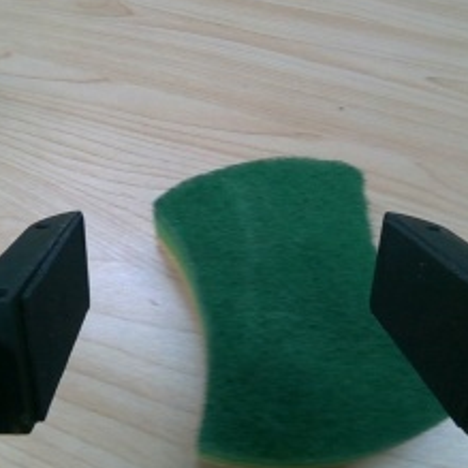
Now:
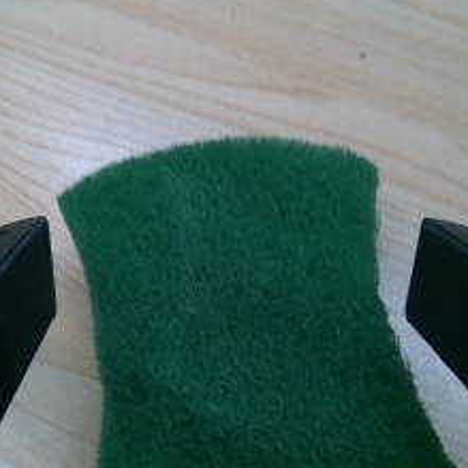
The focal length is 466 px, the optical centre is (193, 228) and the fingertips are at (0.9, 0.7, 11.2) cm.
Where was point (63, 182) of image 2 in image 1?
[138, 205]
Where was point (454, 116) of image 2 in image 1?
[410, 144]
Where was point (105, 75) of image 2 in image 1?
[157, 132]
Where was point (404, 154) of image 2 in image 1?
[379, 171]
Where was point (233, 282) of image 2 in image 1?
[280, 243]
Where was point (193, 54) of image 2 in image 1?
[219, 114]
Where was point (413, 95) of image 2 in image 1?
[380, 132]
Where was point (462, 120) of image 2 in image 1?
[416, 147]
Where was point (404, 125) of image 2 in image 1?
[376, 152]
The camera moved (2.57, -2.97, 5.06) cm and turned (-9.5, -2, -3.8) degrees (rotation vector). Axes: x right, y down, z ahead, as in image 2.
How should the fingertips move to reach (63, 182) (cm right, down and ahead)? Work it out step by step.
Match in image 1: (138, 205)
Lens distortion: small
Without the rotation = (138, 205) rotated by (9.5, 2, 3.8) degrees = (158, 123)
Shift in x = 158 - 63 = 95 px
Pixels from centre = 158 - 193 = -35 px
Depth = (focal length · move right - pixels from centre · move ahead) / shift = (466 · 2.57 - (-35) · 5.06) / 95 = (1197.62 - (-177.1)) / 95 = 1374.72 / 95 = 14.5 cm
Right of the camera = (x - centre x) · depth / focal length = (63 - 193) · 14.5 / 466 = -4.0 cm
Down from the camera = (y - centre y) · depth / focal length = (182 - 228) · 14.5 / 466 = -1.4 cm
Offset = (right, down, depth) - fingertips = (-4.0, -1.4, 14.5) - (0.9, 0.7, 11.2) = (-4.9, -2.1, 3.3) cm
Between the fingers? no
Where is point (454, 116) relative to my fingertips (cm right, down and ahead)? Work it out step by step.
Match in image 1: (410, 144)
Lens distortion: small
Without the rotation = (410, 144) rotated by (9.5, 2, 3.8) degrees = (448, 75)
Shift in y = 75 - 116 = -41 px
Pixels from centre = 75 - 228 = -153 px
Depth = (focal length · move down - pixels from centre · move ahead) / shift = (466 · (-2.97) - (-153) · 5.06) / (-41) = (-1384.02 - (-774.18)) / (-41) = -609.84 / (-41) = 14.9 cm
Right of the camera = (x - centre x) · depth / focal length = (454 - 193) · 14.9 / 466 = 8.3 cm
Down from the camera = (y - centre y) · depth / focal length = (116 - 228) · 14.9 / 466 = -3.6 cm
Offset = (right, down, depth) - fingertips = (8.3, -3.6, 14.9) - (0.9, 0.7, 11.2) = (7.4, -4.3, 3.7) cm
Between the fingers? no
